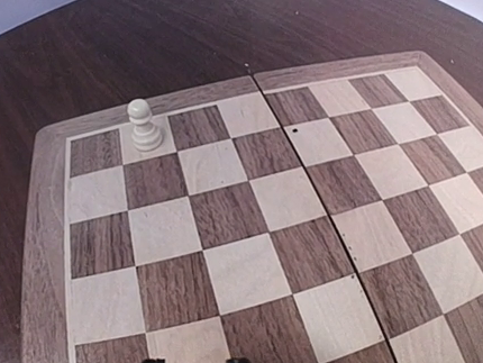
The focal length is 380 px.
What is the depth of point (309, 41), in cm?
31.0
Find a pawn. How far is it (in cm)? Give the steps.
Pixel: (146, 135)
Endpoints: (135, 100), (151, 150)
Apparent size = √((151 − 135)² + (150 − 100)²) = 52 px
Actual size ≈ 2.8 cm
Distance = focal length × actual size ÷ apparent size = 380 × 2.8 ÷ 52 = 20.5 cm
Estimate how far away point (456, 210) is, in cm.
15.3
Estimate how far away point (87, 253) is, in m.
0.167
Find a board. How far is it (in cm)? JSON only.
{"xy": [329, 223], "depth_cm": 16.0}
